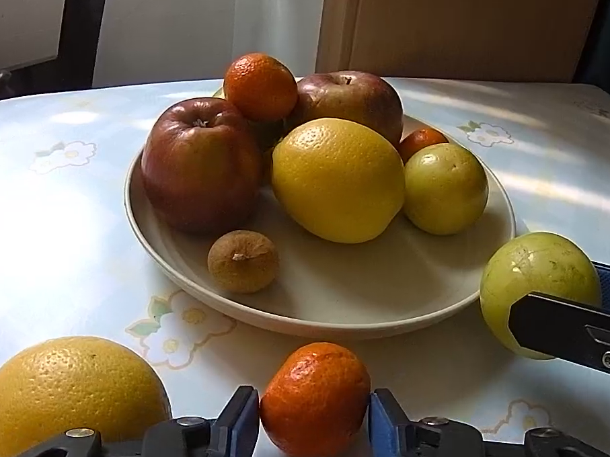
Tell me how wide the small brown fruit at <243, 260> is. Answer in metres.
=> 0.029 m
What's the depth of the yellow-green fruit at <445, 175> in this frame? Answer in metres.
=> 0.232 m
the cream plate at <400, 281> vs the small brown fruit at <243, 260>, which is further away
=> The cream plate
